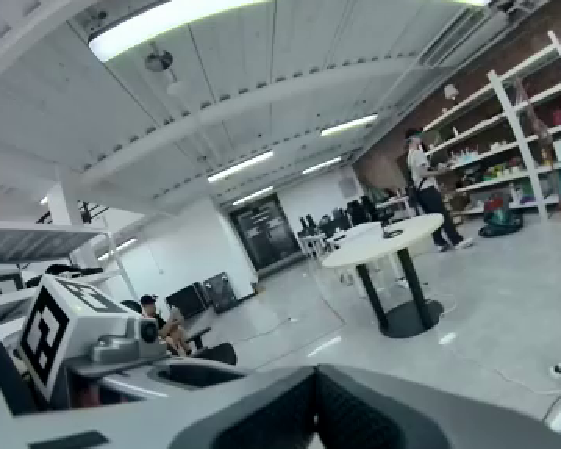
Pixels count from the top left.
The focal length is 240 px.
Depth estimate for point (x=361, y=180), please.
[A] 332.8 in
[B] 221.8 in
B

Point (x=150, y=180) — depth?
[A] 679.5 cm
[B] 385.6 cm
B

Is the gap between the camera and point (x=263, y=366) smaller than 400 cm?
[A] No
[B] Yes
B

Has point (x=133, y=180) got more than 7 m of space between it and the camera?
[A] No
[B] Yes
A

